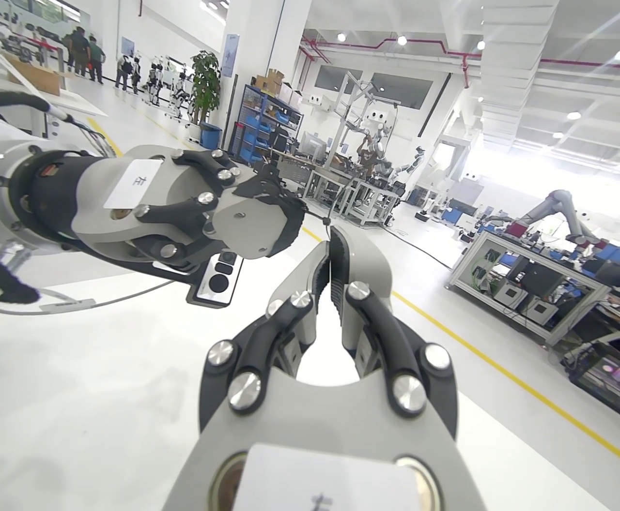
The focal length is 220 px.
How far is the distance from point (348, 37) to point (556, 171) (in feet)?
21.993

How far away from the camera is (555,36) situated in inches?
155.86

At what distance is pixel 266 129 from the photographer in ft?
16.170

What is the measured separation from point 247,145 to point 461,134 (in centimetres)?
571.1

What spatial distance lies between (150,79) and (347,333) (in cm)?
793.0

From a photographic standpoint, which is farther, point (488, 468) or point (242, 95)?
point (242, 95)

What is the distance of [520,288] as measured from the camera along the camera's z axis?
2668 mm

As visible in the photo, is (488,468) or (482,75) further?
(482,75)

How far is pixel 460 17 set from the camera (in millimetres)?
3978

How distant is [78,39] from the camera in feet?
15.086

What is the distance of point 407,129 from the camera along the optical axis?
587.1 cm

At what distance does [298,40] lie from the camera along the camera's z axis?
196.11 inches

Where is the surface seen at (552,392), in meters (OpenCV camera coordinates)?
(1.895, 1.295, 1.817)

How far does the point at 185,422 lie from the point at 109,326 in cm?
19.9

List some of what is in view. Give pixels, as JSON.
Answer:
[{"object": "thin black zip tie", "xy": [328, 223]}]

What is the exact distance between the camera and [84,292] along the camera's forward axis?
371 mm

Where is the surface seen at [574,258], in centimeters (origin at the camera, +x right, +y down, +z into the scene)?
(315.3, 25.2, 276.5)

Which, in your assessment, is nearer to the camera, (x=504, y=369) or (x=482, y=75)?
(x=504, y=369)
